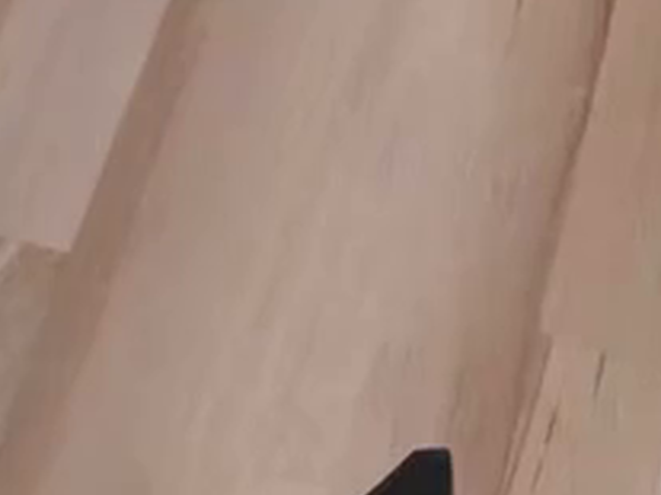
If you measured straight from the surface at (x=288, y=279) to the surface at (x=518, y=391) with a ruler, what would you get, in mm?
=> 75
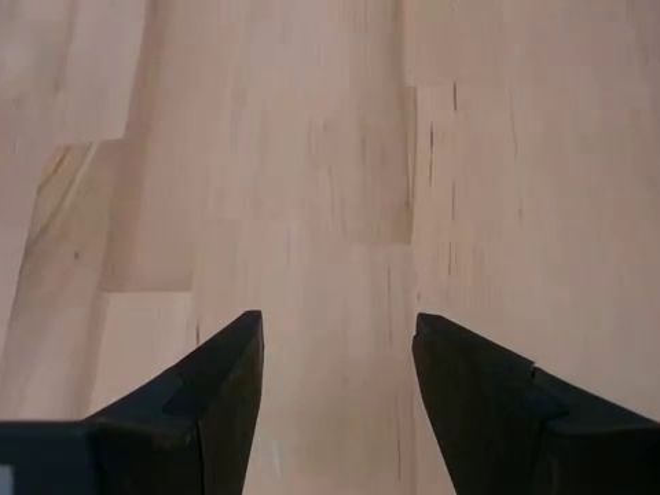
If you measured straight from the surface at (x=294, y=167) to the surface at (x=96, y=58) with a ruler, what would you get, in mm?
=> 138
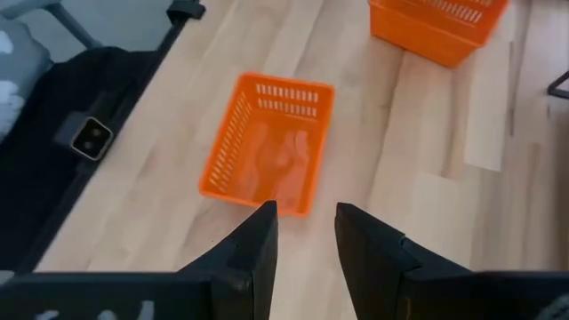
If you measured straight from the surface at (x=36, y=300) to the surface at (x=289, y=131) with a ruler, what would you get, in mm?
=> 335
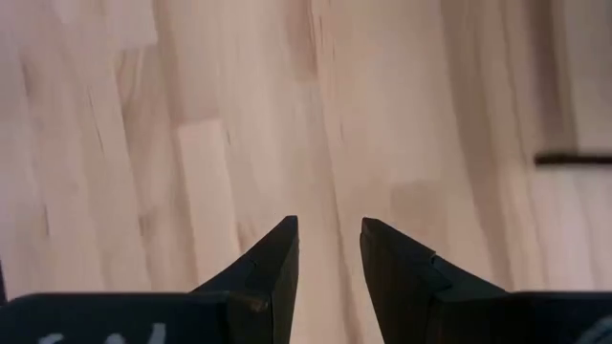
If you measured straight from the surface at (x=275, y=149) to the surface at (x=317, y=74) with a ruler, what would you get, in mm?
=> 76
